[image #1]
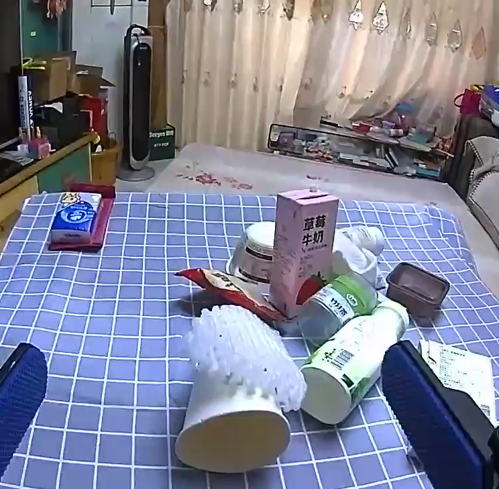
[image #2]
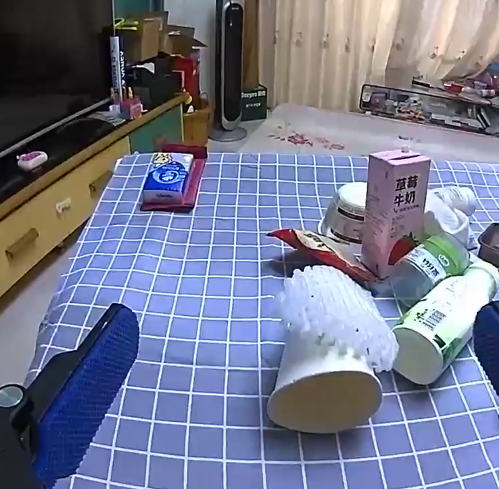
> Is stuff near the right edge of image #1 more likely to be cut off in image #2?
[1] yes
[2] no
1
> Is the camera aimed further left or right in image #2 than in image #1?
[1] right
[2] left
2
